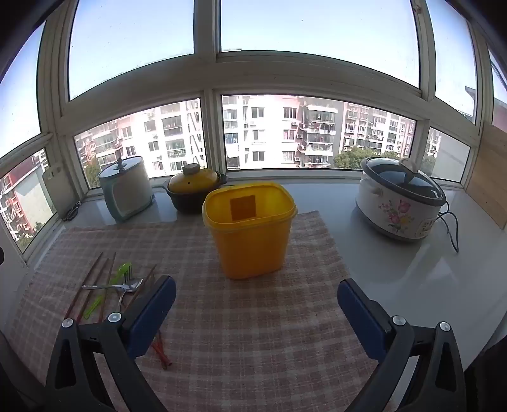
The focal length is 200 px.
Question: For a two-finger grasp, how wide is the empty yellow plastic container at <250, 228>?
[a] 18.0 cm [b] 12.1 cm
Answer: b

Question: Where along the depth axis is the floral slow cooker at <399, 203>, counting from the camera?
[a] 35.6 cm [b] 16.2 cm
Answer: a

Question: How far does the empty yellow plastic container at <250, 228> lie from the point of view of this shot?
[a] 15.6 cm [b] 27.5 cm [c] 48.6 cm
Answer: b

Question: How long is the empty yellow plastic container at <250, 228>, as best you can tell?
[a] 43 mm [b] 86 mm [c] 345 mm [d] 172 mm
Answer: d

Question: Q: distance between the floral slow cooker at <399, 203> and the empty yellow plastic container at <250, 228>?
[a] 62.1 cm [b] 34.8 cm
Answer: b

